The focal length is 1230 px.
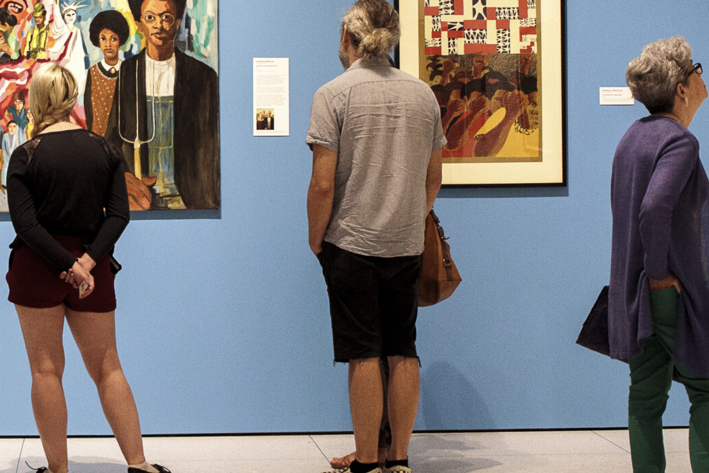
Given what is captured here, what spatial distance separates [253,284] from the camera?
544 cm

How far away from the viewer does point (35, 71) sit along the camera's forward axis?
5030mm

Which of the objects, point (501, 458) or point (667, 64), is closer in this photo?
point (667, 64)

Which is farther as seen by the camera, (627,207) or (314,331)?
(314,331)

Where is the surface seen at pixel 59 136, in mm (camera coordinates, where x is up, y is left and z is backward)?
(346, 1034, -4230)

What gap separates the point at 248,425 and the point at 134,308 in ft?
2.34

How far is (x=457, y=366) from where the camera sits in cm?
563

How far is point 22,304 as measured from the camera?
427 cm

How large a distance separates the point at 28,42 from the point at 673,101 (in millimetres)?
2662

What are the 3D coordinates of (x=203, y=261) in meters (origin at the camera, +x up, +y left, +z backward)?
(-0.11, 0.66, -5.38)

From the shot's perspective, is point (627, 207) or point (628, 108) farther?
point (628, 108)

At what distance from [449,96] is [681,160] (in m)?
1.73

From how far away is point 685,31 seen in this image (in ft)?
18.8

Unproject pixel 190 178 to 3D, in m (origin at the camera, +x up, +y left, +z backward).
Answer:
(0.25, 0.71, -5.33)

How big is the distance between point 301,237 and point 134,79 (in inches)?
39.8

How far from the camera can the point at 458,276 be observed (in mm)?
4767

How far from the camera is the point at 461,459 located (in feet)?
16.9

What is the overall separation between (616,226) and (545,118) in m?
1.57

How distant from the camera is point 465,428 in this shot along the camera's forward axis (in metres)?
5.67

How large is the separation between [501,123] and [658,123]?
5.23 ft

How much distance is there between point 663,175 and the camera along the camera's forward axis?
392 centimetres
